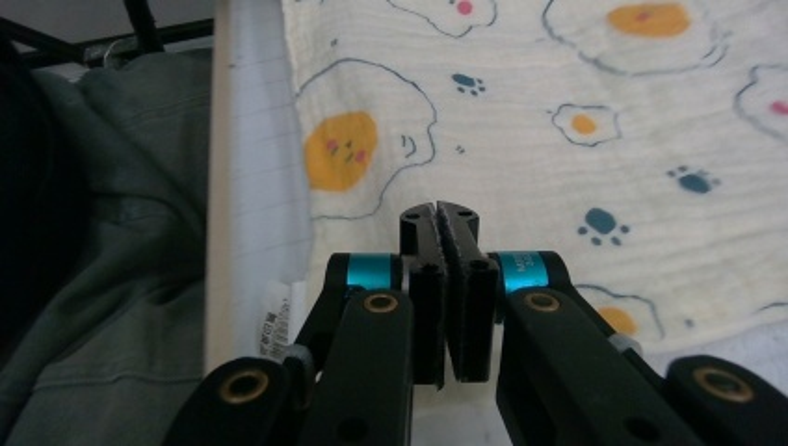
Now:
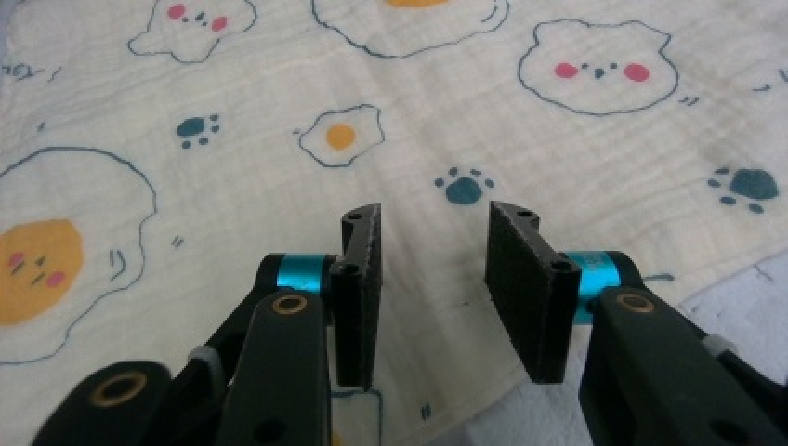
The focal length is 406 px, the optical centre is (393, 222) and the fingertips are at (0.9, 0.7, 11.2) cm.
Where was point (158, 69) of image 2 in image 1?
[421, 27]
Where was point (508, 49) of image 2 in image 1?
[726, 83]
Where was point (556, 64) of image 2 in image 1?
[772, 101]
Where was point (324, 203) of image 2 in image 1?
[575, 166]
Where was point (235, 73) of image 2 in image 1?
[491, 57]
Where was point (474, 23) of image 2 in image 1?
[696, 57]
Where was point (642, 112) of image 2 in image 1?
out of view
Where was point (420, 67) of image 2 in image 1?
[648, 86]
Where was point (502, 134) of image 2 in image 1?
[723, 149]
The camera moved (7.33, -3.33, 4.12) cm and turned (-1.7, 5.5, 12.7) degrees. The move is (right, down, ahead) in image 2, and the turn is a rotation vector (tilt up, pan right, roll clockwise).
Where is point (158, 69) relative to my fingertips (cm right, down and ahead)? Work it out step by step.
Match in image 1: (421, 27)
Lens distortion: small
Corrected for the turn = (421, 27) rotated by (1.7, -5.5, -12.7) degrees = (337, 14)
Parallax in x = 337 - 158 = 179 px
Pixels from centre = 337 - 393 = -56 px
Depth = (focal length × move right - pixels from centre × move ahead) / parallax = (406 × 7.33 - (-56) × 4.12) / 179 = (2975.98 - (-230.72)) / 179 = 3206.7 / 179 = 17.9 cm
Right of the camera = (x - centre x) × depth / focal length = (158 - 393) × 17.9 / 406 = -10.4 cm
Down from the camera = (y - centre y) × depth / focal length = (69 - 222) × 17.9 / 406 = -6.7 cm
Offset = (right, down, depth) - fingertips = (-10.4, -6.7, 17.9) - (0.9, 0.7, 11.2) = (-11.3, -7.4, 6.7) cm
Between the fingers? no
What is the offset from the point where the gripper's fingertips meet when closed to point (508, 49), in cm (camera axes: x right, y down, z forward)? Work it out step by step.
Match in image 1: (726, 83)
Lens distortion: small
Corrected for the turn = (726, 83) rotated by (1.7, -5.5, -12.7) degrees = (633, 17)
Parallax in x = 633 - 508 = 125 px
Pixels from centre = 633 - 393 = 240 px
Depth = (focal length × move right - pixels from centre × move ahead) / parallax = (406 × 7.33 - 240 × 4.12) / 125 = (2975.98 - 988.8) / 125 = 1987.18 / 125 = 15.9 cm
Right of the camera = (x - centre x) × depth / focal length = (508 - 393) × 15.9 / 406 = 4.5 cm
Down from the camera = (y - centre y) × depth / focal length = (49 - 222) × 15.9 / 406 = -6.8 cm
Offset = (right, down, depth) - fingertips = (4.5, -6.8, 15.9) - (0.9, 0.7, 11.2) = (3.6, -7.5, 4.7) cm
Between the fingers? no
